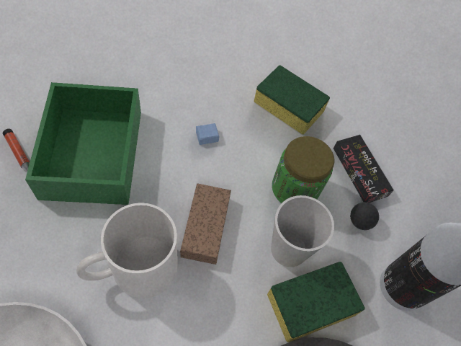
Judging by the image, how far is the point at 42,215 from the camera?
633 mm

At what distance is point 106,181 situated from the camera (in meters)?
0.60

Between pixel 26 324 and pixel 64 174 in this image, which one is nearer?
pixel 26 324

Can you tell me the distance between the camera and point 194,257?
0.61 metres

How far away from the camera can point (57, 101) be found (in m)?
0.69

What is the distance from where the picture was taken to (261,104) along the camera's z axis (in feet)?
2.48

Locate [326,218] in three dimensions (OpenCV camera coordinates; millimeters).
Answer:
(121, 57, 576)

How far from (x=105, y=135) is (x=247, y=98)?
0.783 feet

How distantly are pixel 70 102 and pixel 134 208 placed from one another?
0.26 m

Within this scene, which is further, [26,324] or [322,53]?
[322,53]

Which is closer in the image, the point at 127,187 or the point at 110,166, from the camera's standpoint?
the point at 127,187

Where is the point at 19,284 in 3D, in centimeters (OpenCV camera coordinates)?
(-26.9, 14.2, 58.5)

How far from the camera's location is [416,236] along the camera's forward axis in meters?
0.67

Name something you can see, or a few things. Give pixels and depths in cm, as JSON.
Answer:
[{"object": "mug", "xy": [137, 249], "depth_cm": 61.8}, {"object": "bin", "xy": [86, 144], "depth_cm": 69.2}]

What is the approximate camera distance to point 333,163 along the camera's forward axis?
1.993 ft

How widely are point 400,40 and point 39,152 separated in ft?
2.20

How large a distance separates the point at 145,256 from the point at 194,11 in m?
0.48

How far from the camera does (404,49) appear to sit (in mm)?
861
